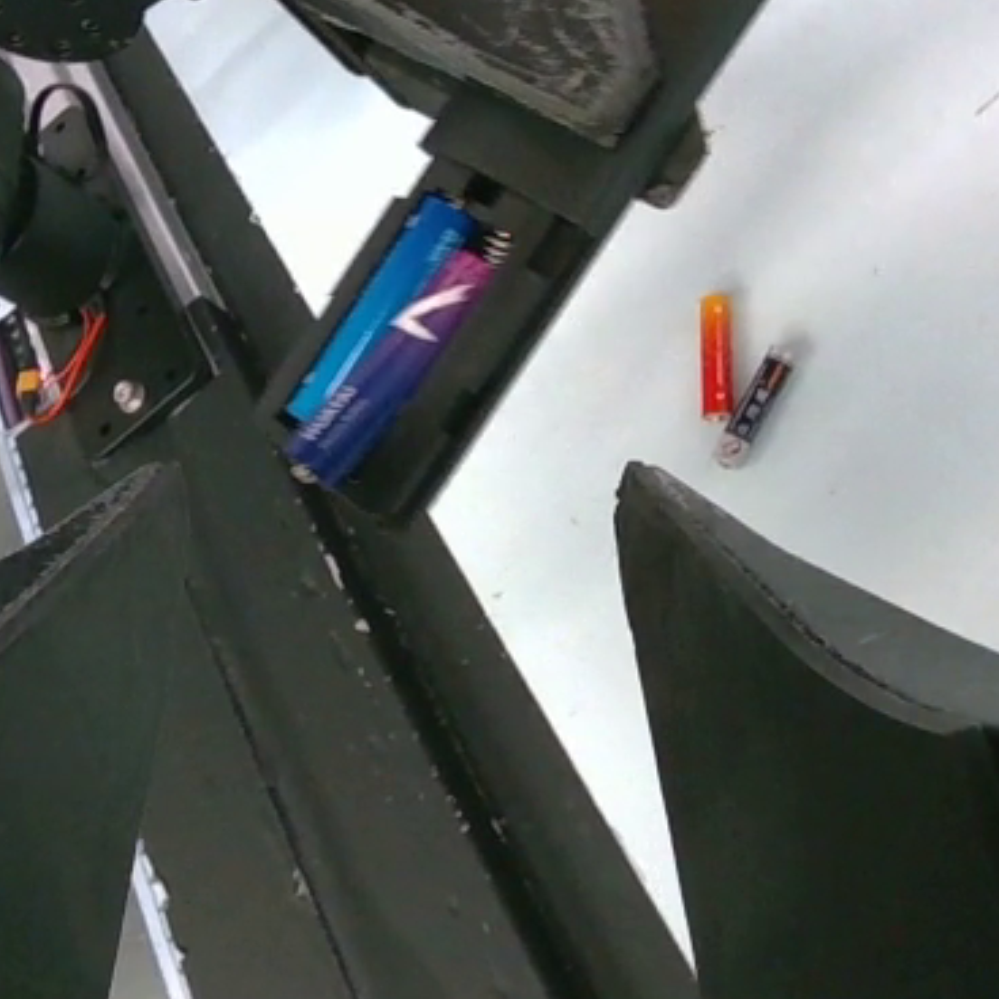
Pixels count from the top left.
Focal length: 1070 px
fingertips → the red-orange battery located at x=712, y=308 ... 24.0 cm
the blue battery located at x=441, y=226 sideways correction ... right 0.6 cm
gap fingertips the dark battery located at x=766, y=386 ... 22.7 cm
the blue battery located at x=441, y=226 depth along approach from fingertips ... 4.2 cm
